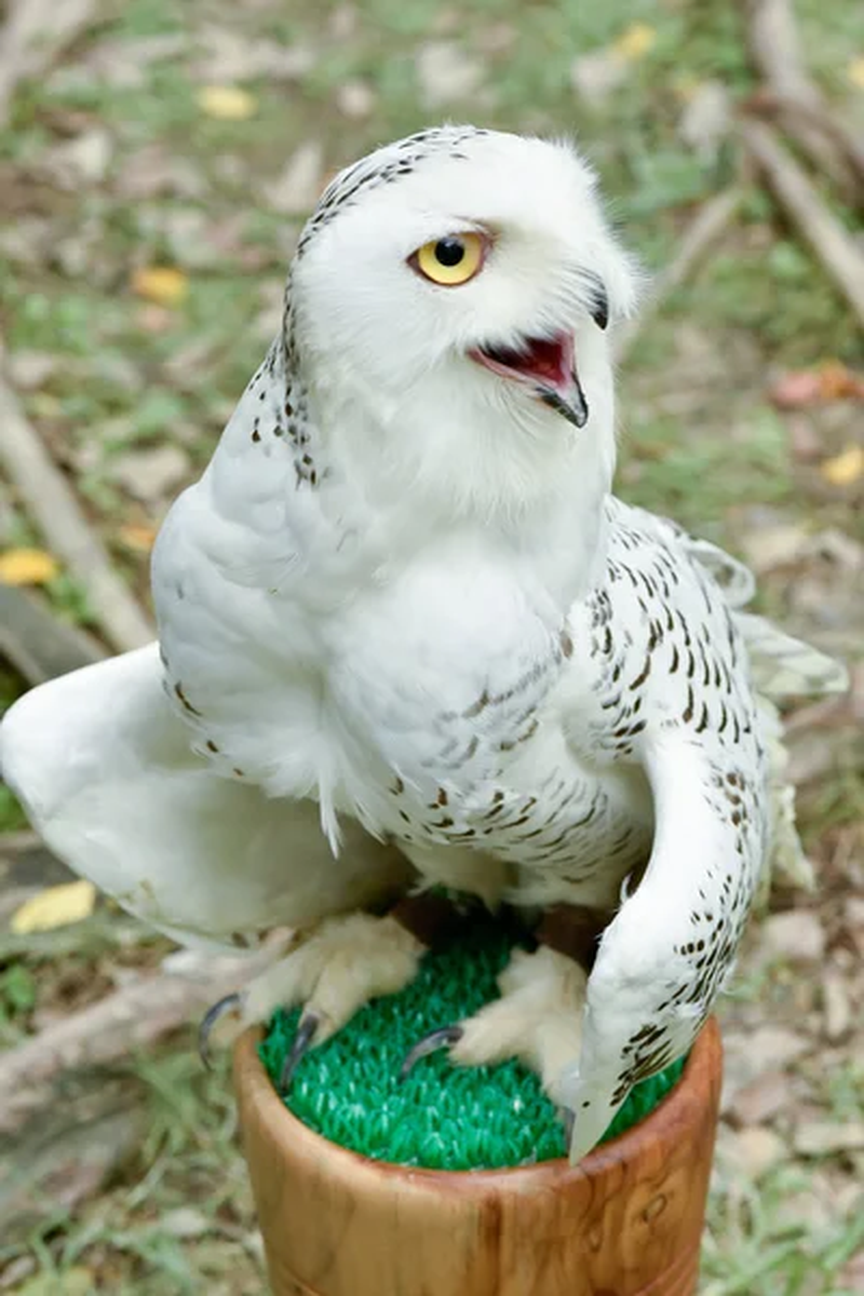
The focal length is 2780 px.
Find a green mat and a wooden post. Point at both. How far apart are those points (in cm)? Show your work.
Green mat: at (433, 1087), depth ≈ 129.8 cm
Wooden post: at (487, 1210), depth ≈ 124.6 cm
Difference across the image ≈ 5.3 cm
Depth difference = 129.8 - 124.6 = 5.2 cm
Distance = sqrt(difference across the image^2 + depth difference^2) = sqrt(5.3^2 + 5.2^2) = 7.4 cm
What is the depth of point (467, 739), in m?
1.151
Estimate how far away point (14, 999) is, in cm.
174.1
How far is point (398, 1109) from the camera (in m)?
1.286
